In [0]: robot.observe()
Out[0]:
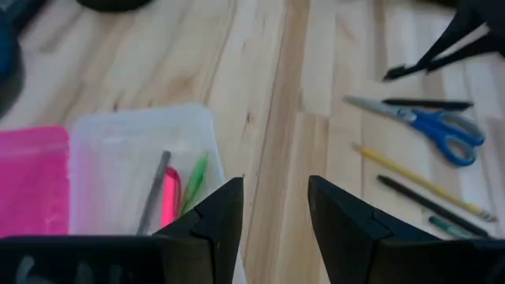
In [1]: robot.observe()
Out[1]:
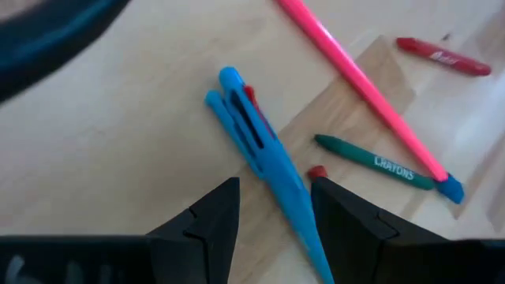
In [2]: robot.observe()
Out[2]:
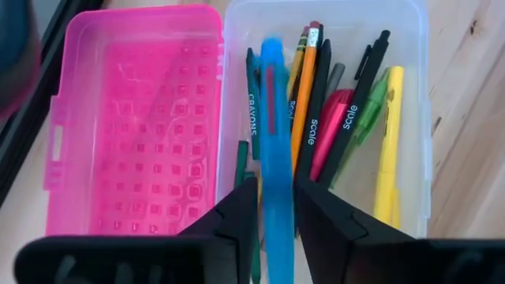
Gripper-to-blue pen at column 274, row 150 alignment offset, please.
Left by 0.1 centimeters / up by 1.5 centimeters.
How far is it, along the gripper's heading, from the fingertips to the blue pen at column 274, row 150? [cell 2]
0.6 centimeters.
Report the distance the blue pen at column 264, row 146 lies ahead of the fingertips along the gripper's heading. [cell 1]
0.6 centimeters.
